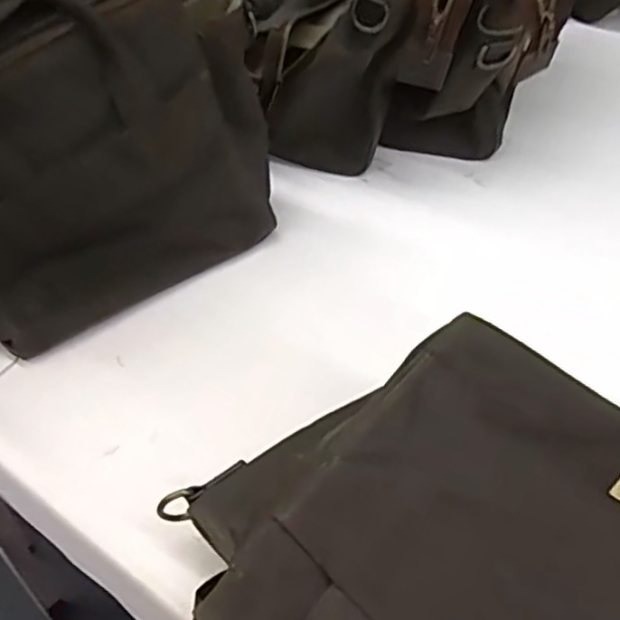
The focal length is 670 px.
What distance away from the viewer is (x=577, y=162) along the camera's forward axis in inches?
26.72

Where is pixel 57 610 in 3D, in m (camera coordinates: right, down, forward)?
(-0.440, 0.523, 1.076)

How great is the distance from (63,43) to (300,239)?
0.231 metres

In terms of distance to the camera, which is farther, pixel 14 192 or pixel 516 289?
pixel 516 289

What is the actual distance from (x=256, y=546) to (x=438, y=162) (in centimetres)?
44.0

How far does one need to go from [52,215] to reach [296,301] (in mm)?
189

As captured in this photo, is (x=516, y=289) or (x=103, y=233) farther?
(x=516, y=289)

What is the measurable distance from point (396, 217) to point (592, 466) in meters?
0.327

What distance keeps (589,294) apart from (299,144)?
267 millimetres

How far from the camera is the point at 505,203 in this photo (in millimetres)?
614

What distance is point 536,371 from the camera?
0.332 meters

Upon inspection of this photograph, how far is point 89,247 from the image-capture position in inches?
18.89

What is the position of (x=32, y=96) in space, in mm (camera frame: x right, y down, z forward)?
(-178, -135, 420)

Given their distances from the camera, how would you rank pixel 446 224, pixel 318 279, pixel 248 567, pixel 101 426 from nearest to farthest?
pixel 248 567
pixel 101 426
pixel 318 279
pixel 446 224

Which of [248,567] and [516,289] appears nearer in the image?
[248,567]

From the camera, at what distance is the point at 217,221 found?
53.4 cm

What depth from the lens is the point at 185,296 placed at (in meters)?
0.508

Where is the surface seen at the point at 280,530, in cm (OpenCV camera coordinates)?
(-1.5, 10.5, 30.9)

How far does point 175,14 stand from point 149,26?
23 millimetres

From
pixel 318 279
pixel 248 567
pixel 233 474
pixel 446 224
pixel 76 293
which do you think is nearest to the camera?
pixel 248 567

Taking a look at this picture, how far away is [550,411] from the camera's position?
1.054 ft

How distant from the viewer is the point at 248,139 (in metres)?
0.532

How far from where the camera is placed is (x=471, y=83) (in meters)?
0.589
